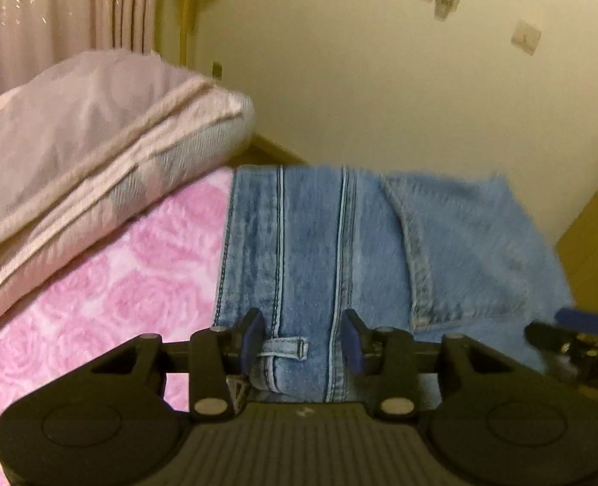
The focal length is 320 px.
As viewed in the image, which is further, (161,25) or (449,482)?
(161,25)

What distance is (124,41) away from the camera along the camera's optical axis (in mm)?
1085

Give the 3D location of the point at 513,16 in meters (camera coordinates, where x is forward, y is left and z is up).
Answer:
(0.657, -0.686, 0.729)

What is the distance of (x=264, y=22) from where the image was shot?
1.19 meters

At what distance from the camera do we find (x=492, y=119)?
0.90 metres

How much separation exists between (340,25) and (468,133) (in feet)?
2.09

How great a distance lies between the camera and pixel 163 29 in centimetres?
124.4

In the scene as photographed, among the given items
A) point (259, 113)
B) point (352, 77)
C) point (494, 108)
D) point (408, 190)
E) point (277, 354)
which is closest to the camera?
point (277, 354)

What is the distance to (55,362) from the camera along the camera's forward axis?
0.31m

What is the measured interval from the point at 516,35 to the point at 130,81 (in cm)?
109.5

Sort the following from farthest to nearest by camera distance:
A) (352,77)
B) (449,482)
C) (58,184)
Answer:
(352,77) → (58,184) → (449,482)

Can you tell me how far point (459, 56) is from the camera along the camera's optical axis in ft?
2.80

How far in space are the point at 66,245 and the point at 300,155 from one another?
125.4 cm

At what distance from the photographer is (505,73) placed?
78.7cm

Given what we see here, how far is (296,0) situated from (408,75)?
57.2 centimetres

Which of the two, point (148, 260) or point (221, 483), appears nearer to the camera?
point (221, 483)

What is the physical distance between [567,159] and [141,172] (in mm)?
1227

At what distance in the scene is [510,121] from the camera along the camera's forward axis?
865 millimetres

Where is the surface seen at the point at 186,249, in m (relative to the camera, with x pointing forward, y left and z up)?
(0.465, 0.171, -0.010)

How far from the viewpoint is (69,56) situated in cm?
94.8

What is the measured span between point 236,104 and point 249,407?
60.3 cm

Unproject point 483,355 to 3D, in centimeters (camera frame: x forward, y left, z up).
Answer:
(7.8, -5.3, -3.3)
